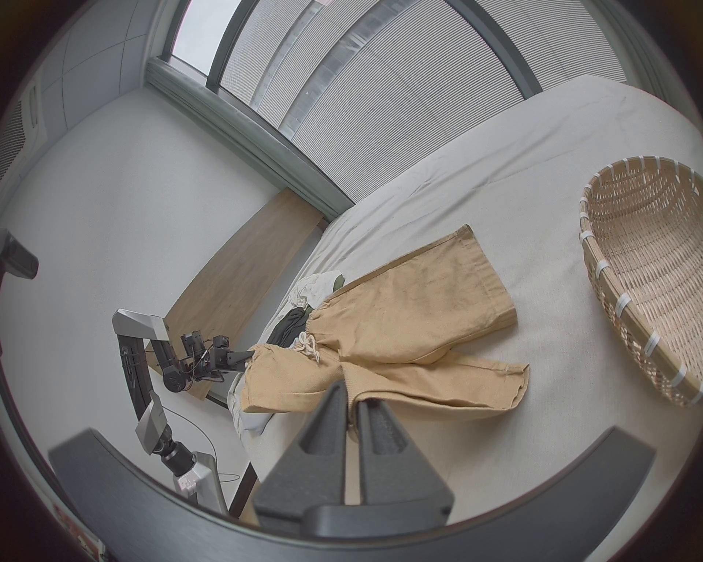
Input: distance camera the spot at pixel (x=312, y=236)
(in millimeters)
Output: 1472 mm
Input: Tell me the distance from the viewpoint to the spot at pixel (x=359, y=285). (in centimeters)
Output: 50.4 cm
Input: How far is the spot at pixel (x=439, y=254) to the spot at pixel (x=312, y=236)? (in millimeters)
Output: 1257 mm
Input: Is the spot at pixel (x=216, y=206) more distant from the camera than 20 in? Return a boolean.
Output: true
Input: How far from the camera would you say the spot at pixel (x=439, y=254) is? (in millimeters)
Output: 352 mm
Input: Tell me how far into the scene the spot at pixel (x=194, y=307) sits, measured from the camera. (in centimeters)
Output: 83.6 cm
